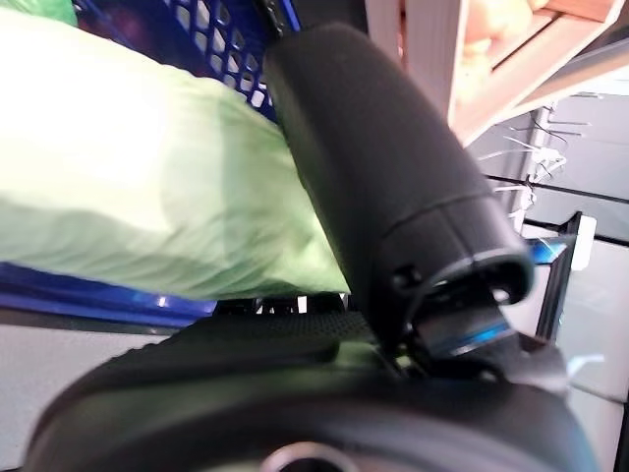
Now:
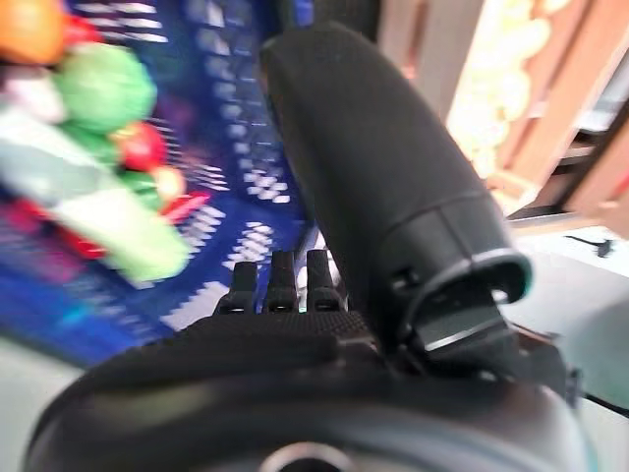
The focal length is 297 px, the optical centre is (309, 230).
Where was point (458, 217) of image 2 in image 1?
on the gripper
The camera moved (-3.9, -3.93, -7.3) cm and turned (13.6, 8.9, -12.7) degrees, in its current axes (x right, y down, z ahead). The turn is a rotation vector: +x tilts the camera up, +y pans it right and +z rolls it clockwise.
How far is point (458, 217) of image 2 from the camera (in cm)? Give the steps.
Same point in image 1: it moves with the camera, so can't triangulate
Depth ≈ 5.4 cm
